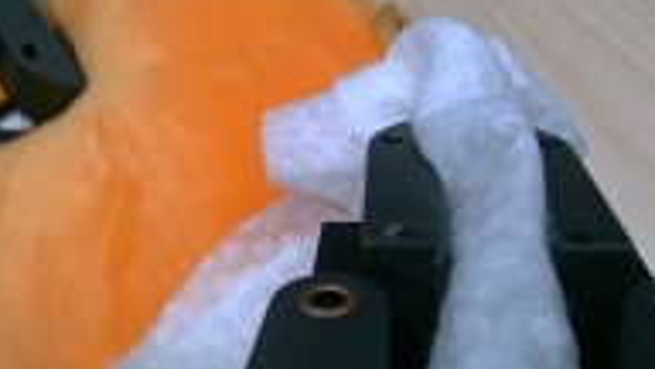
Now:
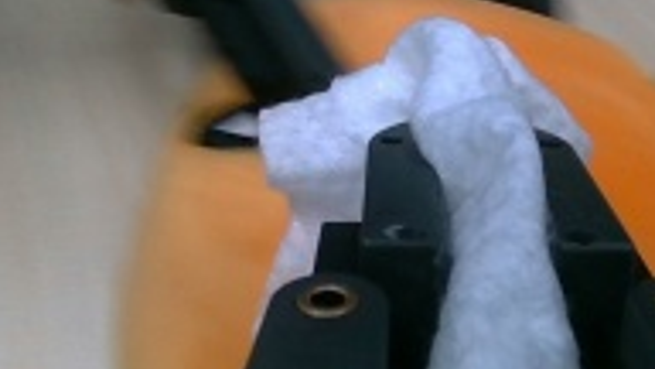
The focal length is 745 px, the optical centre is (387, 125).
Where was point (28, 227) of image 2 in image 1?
out of view
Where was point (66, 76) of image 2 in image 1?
out of view
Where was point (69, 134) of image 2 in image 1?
out of view
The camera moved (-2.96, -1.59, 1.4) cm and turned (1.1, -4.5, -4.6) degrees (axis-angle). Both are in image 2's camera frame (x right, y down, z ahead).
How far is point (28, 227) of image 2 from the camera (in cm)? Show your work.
Match in image 1: out of view, so can't triangulate
Estimated depth ~ 23.0 cm
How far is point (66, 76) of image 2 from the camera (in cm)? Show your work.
Match in image 1: out of view, so can't triangulate
Estimated depth ~ 27.7 cm
